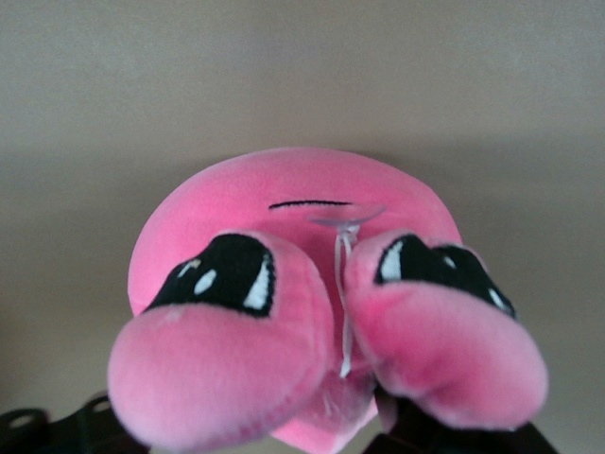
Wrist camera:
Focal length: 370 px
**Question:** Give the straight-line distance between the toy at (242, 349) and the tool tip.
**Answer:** Approx. 4 in.

